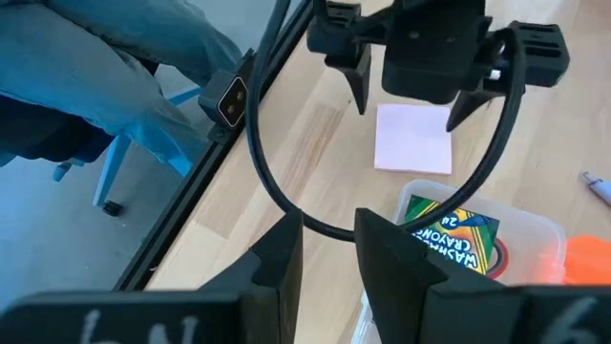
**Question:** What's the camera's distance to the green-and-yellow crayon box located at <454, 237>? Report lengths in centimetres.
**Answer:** 24.5 centimeters

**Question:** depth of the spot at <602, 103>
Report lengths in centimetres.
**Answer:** 31.5 centimeters

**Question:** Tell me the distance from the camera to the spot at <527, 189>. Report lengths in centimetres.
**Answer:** 29.6 centimeters

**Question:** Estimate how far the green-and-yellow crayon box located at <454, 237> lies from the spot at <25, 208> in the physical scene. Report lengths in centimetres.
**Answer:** 164.5 centimeters

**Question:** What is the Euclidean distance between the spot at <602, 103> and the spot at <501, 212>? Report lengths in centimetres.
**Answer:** 16.9 centimeters

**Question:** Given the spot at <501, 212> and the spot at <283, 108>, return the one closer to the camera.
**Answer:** the spot at <501, 212>

